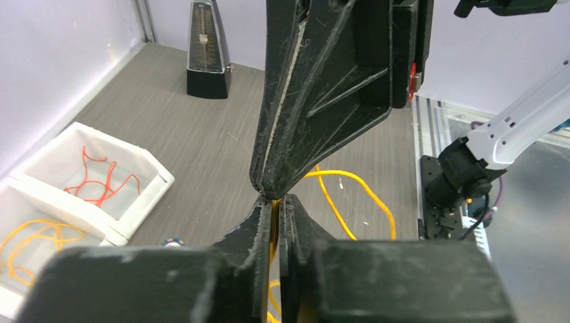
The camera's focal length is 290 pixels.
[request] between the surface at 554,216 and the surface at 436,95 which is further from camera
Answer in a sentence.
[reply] The more distant is the surface at 436,95.
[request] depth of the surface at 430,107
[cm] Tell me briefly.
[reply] Estimated at 74.2 cm.
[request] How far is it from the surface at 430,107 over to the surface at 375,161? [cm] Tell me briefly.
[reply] Just about 26.3 cm.
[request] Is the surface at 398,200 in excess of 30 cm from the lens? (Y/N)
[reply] Y
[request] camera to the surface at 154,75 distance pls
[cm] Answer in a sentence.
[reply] It's roughly 68.6 cm from the lens.
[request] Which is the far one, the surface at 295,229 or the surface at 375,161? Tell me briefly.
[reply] Probably the surface at 375,161.
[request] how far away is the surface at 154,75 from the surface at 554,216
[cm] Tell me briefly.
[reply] roughly 91.8 cm
